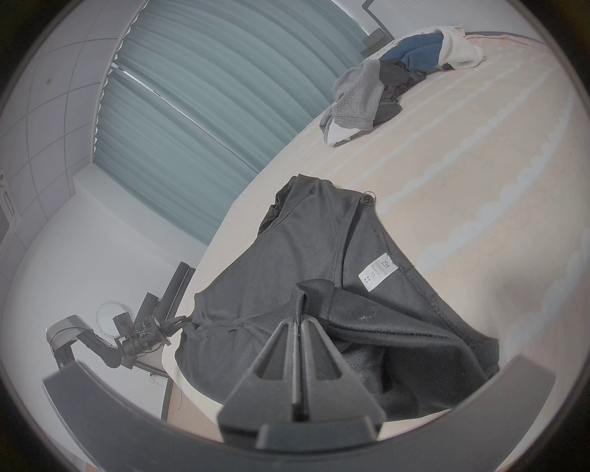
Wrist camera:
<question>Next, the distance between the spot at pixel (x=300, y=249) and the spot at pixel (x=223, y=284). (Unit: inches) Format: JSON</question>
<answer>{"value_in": 10.4}</answer>
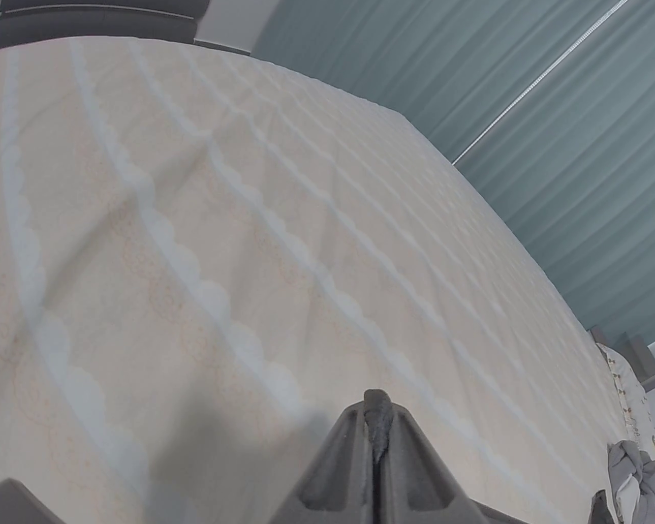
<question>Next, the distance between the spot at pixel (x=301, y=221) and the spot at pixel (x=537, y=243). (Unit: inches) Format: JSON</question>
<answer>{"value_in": 57.5}</answer>
